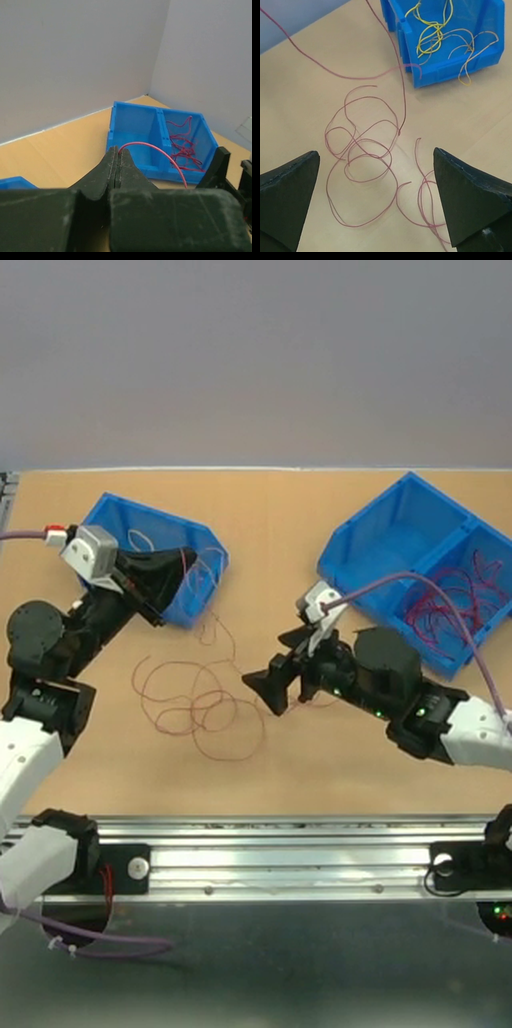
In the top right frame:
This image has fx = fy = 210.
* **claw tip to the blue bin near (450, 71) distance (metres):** 0.254
